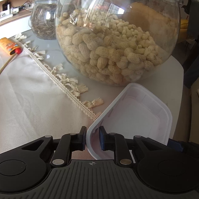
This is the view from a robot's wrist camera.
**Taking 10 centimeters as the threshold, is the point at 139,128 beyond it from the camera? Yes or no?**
yes

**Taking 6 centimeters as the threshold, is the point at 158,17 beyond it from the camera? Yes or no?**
yes

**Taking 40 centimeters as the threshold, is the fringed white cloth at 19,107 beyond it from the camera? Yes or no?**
no

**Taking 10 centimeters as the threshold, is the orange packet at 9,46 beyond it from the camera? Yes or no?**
yes

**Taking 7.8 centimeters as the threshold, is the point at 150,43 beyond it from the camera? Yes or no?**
yes

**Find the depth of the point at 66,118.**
about 17.9 centimeters

